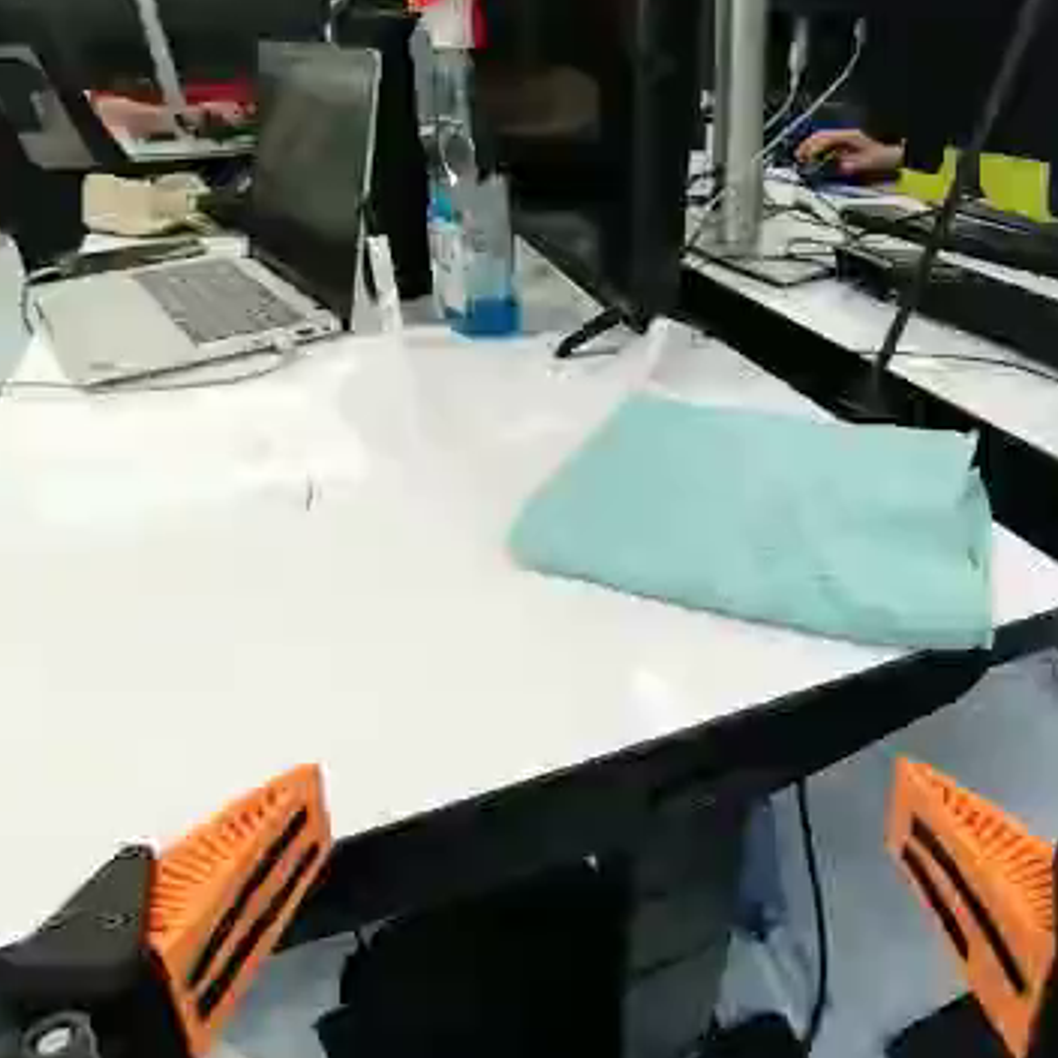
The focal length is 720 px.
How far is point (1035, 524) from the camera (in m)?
0.508
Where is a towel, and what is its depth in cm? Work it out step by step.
Pixel: (767, 521)
Endpoints: (539, 490), (989, 549)
Apparent size = sqrt((989 - 539)**2 + (549 - 490)**2) = 454 px
Physical size ~ 26.2 cm
Depth = focal length * physical size / apparent size = 720 * 26.2 / 454 = 41.6 cm
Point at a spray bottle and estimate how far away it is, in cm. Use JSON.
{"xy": [485, 262], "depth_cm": 63.4}
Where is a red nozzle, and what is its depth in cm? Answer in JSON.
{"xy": [452, 4], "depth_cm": 54.3}
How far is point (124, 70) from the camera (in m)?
2.129
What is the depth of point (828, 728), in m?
0.350
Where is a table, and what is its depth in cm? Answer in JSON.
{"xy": [181, 623], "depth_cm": 35.5}
